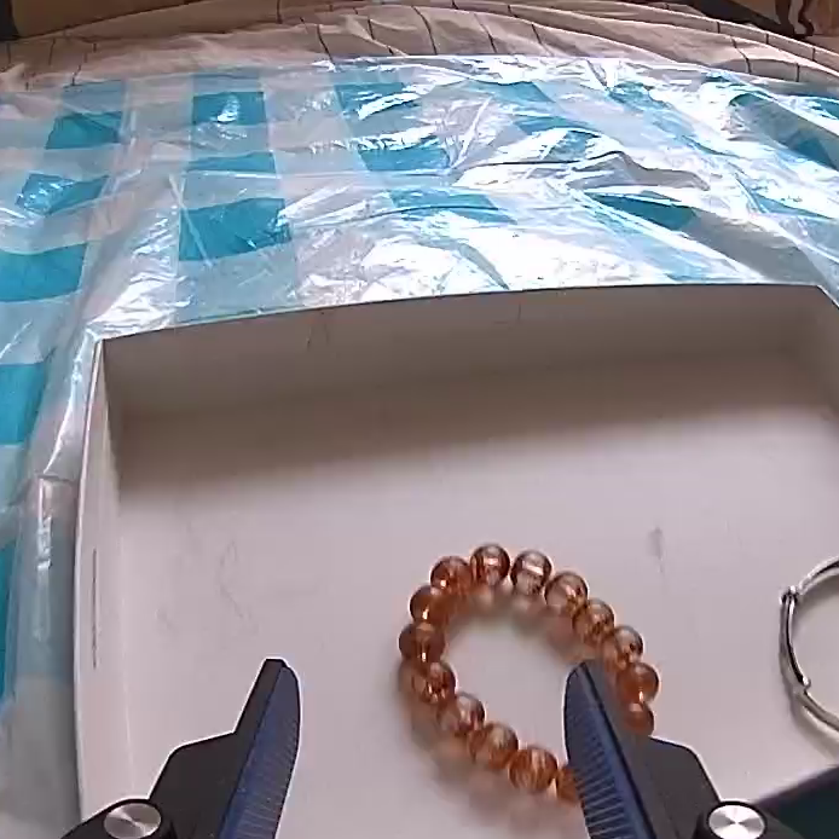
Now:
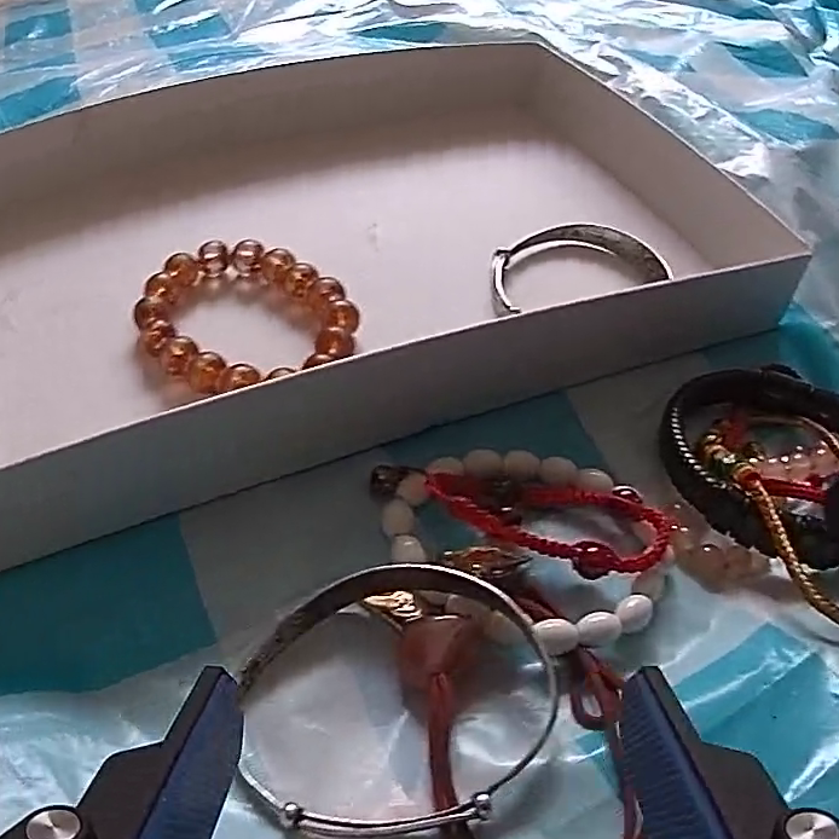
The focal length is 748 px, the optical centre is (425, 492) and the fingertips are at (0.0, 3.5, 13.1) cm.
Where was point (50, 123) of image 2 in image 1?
[279, 313]
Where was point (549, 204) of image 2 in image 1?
[827, 514]
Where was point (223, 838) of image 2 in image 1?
out of view
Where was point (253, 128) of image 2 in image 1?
[514, 361]
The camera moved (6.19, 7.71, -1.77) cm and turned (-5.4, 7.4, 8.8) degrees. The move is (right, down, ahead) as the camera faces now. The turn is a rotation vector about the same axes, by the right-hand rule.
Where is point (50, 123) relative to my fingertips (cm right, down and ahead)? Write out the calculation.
Same point in image 1: (279, 313)
Lens distortion: too large to triangulate
Estimated depth ≈ 24.1 cm
Right of the camera ≈ -14.8 cm
Down from the camera ≈ -14.5 cm
From the fingertips = (right, down, depth) - fingertips = (-14.8, -14.5, 24.1) - (0.0, 3.5, 13.1) = (-14.8, -18.0, 11.0) cm
Would closing now pinch that exact spot? no
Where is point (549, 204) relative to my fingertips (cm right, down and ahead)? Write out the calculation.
Same point in image 1: (827, 514)
Lens distortion: too large to triangulate
Estimated depth ≈ 27.8 cm
Right of the camera ≈ 4.9 cm
Down from the camera ≈ -11.4 cm
From the fingertips = (right, down, depth) - fingertips = (4.9, -11.4, 27.8) - (0.0, 3.5, 13.1) = (4.9, -14.9, 14.7) cm
Would closing now pinch that exact spot? no
